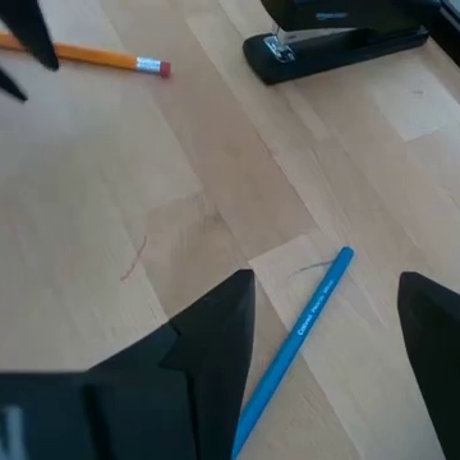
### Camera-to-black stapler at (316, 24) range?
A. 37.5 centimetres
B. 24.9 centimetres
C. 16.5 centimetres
B

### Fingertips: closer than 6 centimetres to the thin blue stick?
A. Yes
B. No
B

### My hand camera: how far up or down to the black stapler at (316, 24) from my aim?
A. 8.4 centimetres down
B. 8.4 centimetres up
B

